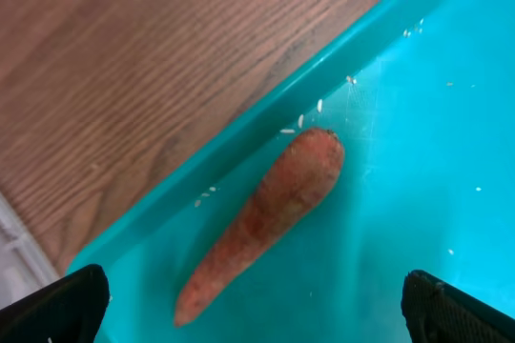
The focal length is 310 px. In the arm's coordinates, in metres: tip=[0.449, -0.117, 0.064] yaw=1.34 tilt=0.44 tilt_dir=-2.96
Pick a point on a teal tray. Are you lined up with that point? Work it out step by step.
Teal tray: at (441, 206)
Spot straight below the gripper: (271, 244)
Error right in the picture ≈ 0.075 m
Error up in the picture ≈ 0.016 m
Picture right, in the arm's axes = (cos(yaw), sin(yaw)) = (cos(1.34), sin(1.34)) = (0.229, 0.973)
Picture up, in the arm's axes = (-sin(yaw), cos(yaw)) = (-0.973, 0.229)
Move = error right · picture right + error up · picture up = 0.075 · (0.229, 0.973) + 0.016 · (-0.973, 0.229) = (0.002, 0.077) m
Target = tip + move = (0.449, -0.117) + (0.002, 0.077) = (0.451, -0.040) m
Distance to move = √(0.002² + 0.077²) = 0.077 m
Lined up (within 0.02 m)? 0.077 ≥ 0.02, so no
